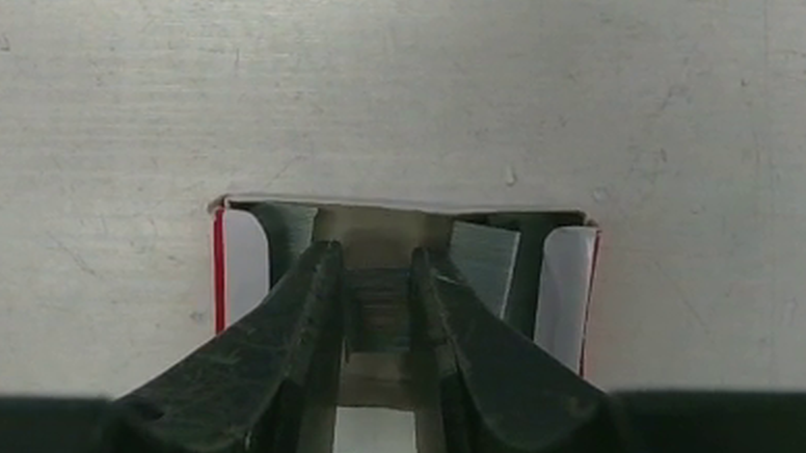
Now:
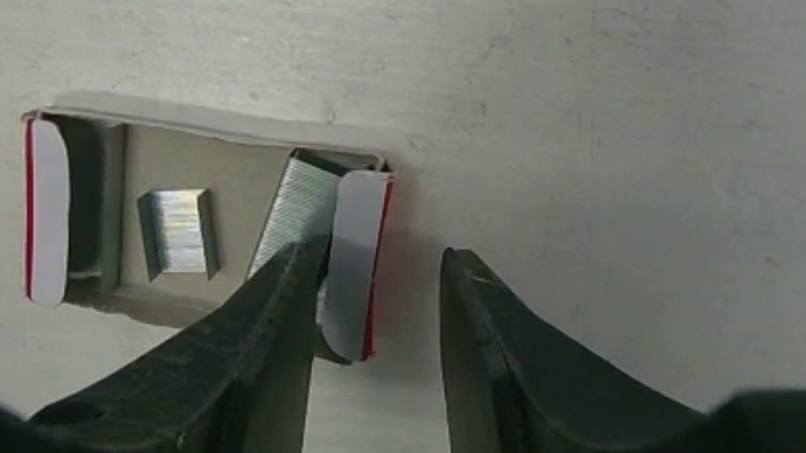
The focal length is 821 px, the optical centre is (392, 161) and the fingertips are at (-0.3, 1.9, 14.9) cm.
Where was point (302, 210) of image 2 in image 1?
[496, 274]
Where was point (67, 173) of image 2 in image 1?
[267, 261]
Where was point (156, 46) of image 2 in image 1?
[328, 125]
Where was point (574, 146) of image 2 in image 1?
[754, 184]
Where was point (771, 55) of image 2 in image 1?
out of view
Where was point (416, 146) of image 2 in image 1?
[598, 199]
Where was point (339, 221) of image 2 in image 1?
[546, 280]
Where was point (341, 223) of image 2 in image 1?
[548, 282]
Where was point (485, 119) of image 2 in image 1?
[666, 166]
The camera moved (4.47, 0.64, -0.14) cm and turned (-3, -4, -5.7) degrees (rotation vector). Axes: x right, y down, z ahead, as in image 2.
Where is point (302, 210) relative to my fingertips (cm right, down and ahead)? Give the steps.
Match in image 1: (496, 274)
Lens distortion: small
Corrected for the turn = (496, 274) rotated by (3, 4, 5.7) degrees = (544, 244)
Shift in x = 544 - 302 = 242 px
Pixels from centre = 544 - 392 = 152 px
Depth = (focal length × move right - pixels from centre × move ahead) / shift = (821 × 4.47 - 152 × (-0.14)) / 242 = (3669.87 - (-21.28)) / 242 = 3691.15 / 242 = 15.3 cm
Right of the camera = (x - centre x) × depth / focal length = (302 - 392) × 15.3 / 821 = -1.7 cm
Down from the camera = (y - centre y) × depth / focal length = (210 - 161) × 15.3 / 821 = 0.9 cm
From the fingertips = (right, down, depth) - fingertips = (-1.7, 0.9, 15.3) - (-0.3, 1.9, 14.9) = (-1.4, -1.0, 0.4) cm
Between the fingers? maybe
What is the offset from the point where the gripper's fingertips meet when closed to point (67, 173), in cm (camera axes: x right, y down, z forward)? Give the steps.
Match in image 1: (267, 261)
Lens distortion: small
Corrected for the turn = (267, 261) rotated by (3, 4, 5.7) degrees = (318, 207)
Shift in x = 318 - 67 = 251 px
Pixels from centre = 318 - 392 = -74 px
Depth = (focal length × move right - pixels from centre × move ahead) / shift = (821 × 4.47 - (-74) × (-0.14)) / 251 = (3669.87 - 10.36) / 251 = 3659.51 / 251 = 14.6 cm
Right of the camera = (x - centre x) × depth / focal length = (67 - 392) × 14.6 / 821 = -5.8 cm
Down from the camera = (y - centre y) × depth / focal length = (173 - 161) × 14.6 / 821 = 0.2 cm
From the fingertips = (right, down, depth) - fingertips = (-5.8, 0.2, 14.6) - (-0.3, 1.9, 14.9) = (-5.5, -1.7, -0.3) cm
Between the fingers? no
